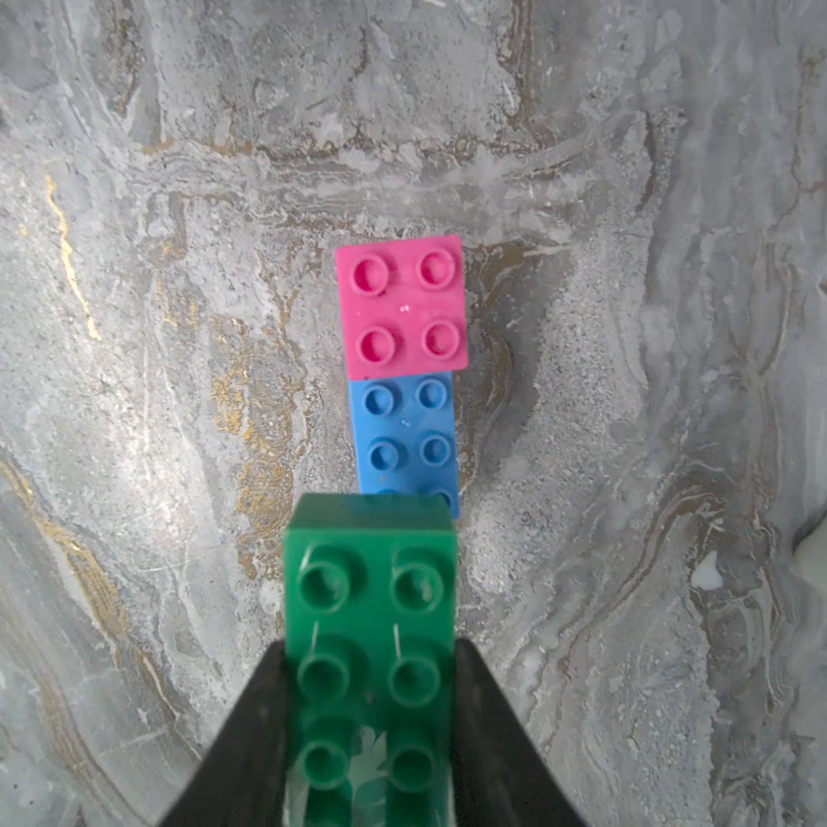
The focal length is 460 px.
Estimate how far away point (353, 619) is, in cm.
7.9
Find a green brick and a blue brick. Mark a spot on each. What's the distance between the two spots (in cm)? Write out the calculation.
Green brick: at (369, 549), depth ≈ 7.9 cm
Blue brick: at (402, 409), depth ≈ 12.2 cm
Offset across the image ≈ 2.3 cm
Depth offset = 12.2 − 7.9 = 4.3 cm
Straight-line distance = √(offset across the image² + depth offset²) = √(2.3² + 4.3²) = 4.9 cm
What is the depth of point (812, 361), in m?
0.239
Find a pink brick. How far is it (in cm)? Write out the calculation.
Location: (402, 280)
Edges: (341, 314), (464, 302)
Apparent size = √((464 − 341)² + (314 − 302)²) = 124 px
Actual size ≈ 3.1 cm
Depth = focal length × actual size / apparent size = 460 × 3.1 / 124 = 11.5 cm
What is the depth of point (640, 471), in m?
0.239
